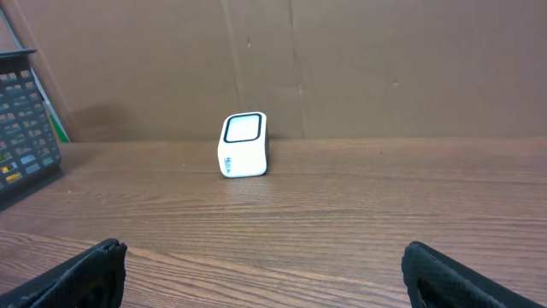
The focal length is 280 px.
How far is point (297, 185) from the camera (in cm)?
47.5
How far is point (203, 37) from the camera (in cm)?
62.3
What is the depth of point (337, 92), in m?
0.59
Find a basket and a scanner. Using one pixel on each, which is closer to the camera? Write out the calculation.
Basket: pixel (20, 128), depth ≈ 56.2 cm
Scanner: pixel (244, 146), depth ≈ 50.7 cm
Depths: 50.7 < 56.2
Answer: scanner
